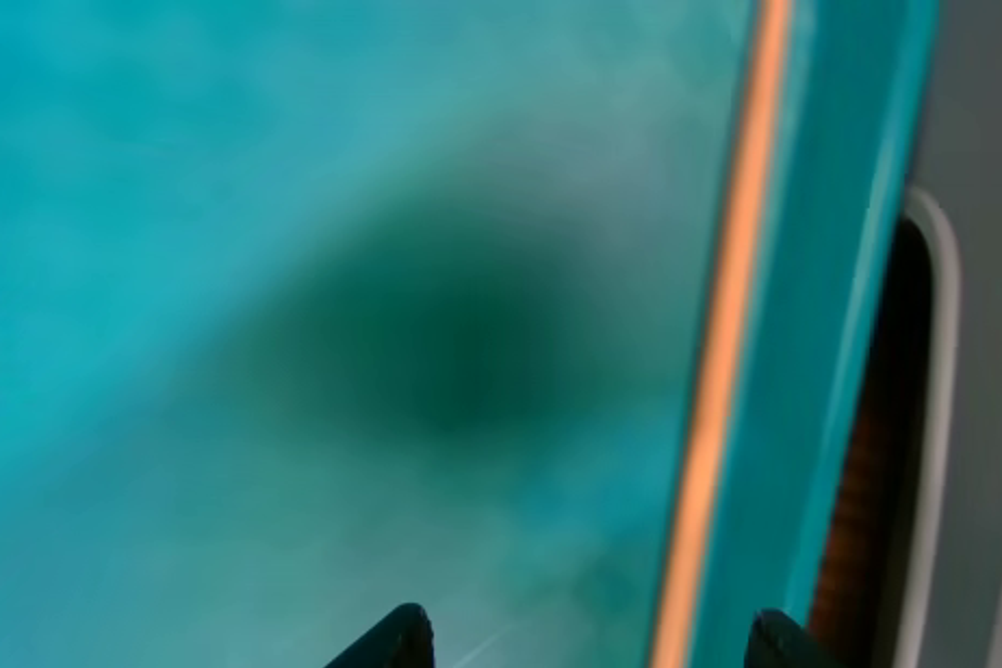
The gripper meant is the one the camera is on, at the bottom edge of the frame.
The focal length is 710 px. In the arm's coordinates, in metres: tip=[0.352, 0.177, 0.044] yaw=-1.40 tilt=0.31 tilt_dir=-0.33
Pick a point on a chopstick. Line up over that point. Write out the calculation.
Chopstick: pixel (712, 391)
Going straight down, the gripper lands at: (551, 525)
Error right in the image ≈ 0.032 m
Error up in the image ≈ 0.026 m
Image right, in the arm's axes = (cos(yaw), sin(yaw)) = (cos(-1.40), sin(-1.40)) = (0.170, -0.985)
Image up, in the arm's axes = (-sin(yaw), cos(yaw)) = (0.985, 0.170)
Move = error right × image right + error up × image up = 0.032 × (0.170, -0.985) + 0.026 × (0.985, 0.170) = (0.031, -0.027) m
Goal = tip + move = (0.352, 0.177) + (0.031, -0.027) = (0.383, 0.150) m
Distance to move = √(0.031² + (-0.027)²) = 0.041 m
Lined up before the move (within 0.02 m)? 0.041 ≥ 0.02, so no
